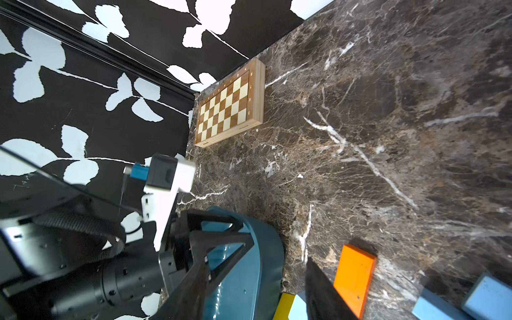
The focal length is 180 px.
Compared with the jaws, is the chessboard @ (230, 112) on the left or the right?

left

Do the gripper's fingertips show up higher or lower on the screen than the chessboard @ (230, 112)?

lower

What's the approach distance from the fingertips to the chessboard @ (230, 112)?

326 millimetres

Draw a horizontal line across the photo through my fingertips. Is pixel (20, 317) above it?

no

